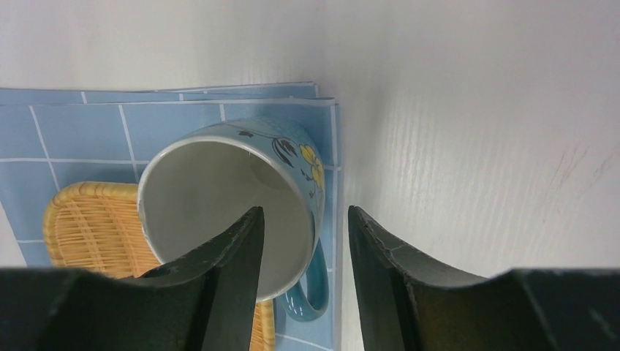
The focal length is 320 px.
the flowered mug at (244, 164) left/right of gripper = left
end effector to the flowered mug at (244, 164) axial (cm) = 6.2
